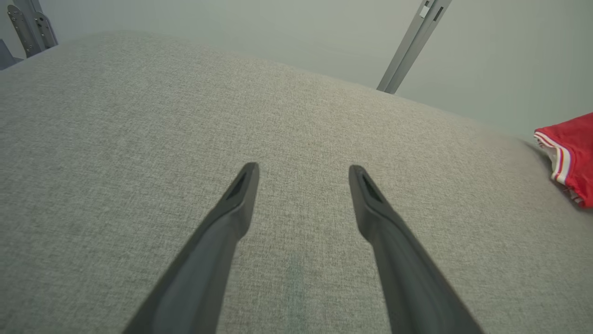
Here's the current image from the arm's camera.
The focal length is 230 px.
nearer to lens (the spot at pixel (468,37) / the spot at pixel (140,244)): The spot at pixel (140,244).
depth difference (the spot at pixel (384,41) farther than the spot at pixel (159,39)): 27.3 centimetres.
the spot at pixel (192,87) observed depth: 23.8 centimetres.
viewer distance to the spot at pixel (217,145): 18.9 centimetres.
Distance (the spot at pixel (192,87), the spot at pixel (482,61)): 75.4 centimetres.
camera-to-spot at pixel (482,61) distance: 60.9 centimetres.
